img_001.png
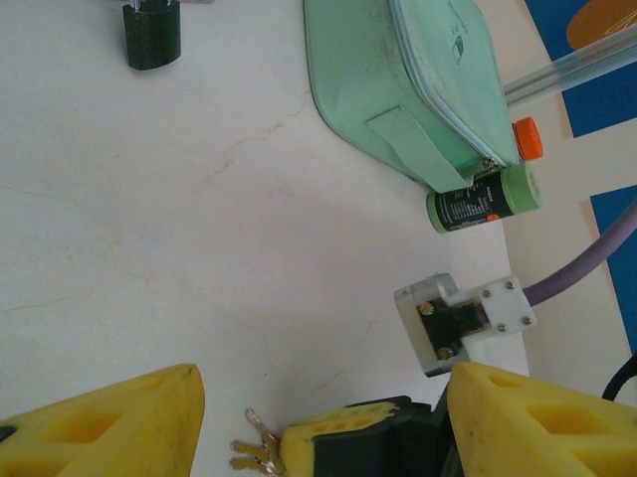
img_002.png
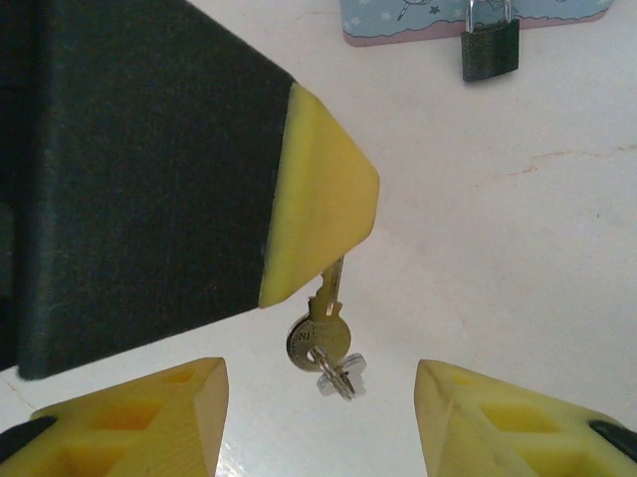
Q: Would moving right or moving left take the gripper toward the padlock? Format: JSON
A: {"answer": "right"}
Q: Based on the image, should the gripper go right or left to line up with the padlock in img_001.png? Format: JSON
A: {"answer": "left"}
